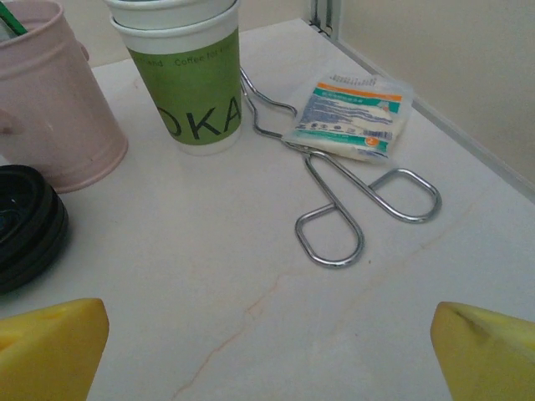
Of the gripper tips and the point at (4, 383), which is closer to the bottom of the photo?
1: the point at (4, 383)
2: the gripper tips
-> 1
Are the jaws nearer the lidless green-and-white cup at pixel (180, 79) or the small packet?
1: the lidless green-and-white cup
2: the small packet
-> 1
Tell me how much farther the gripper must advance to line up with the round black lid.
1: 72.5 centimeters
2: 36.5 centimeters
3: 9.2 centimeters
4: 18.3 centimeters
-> 3
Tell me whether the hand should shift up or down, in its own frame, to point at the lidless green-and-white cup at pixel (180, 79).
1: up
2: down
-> 1
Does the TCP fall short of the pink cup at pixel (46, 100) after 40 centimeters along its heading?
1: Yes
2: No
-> 2
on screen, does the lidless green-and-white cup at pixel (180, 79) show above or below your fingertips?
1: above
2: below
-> 1
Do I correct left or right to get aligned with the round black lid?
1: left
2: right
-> 1
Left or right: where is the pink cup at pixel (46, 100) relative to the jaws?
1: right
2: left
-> 2
